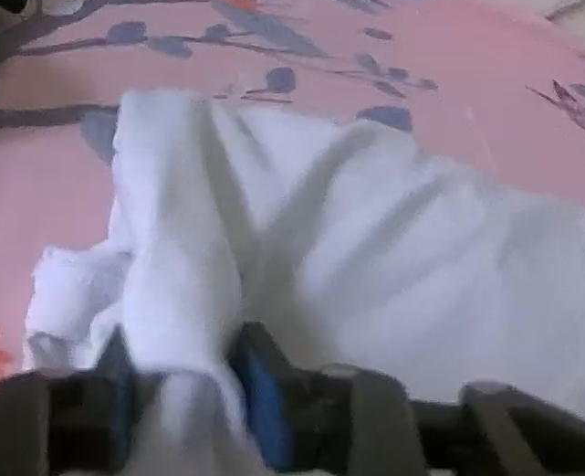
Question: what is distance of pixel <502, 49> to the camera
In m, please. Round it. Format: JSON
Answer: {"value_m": 0.50}

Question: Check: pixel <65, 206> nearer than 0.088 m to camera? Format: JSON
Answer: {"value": false}

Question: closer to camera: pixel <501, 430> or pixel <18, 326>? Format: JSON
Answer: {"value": "pixel <501, 430>"}

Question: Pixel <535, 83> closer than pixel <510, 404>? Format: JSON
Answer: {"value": false}

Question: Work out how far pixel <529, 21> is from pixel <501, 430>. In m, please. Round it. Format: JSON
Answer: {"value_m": 0.54}

